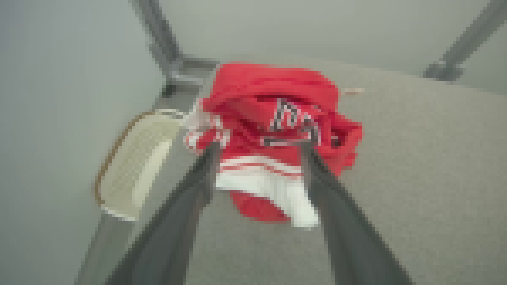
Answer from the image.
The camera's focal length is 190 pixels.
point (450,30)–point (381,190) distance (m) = 0.59
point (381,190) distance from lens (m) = 0.26
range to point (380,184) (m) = 0.27
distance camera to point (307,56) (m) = 0.43
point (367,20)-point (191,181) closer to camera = point (191,181)
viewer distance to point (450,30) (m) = 0.52
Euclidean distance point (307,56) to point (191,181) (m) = 0.43
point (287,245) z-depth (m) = 0.24
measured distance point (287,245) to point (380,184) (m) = 0.16
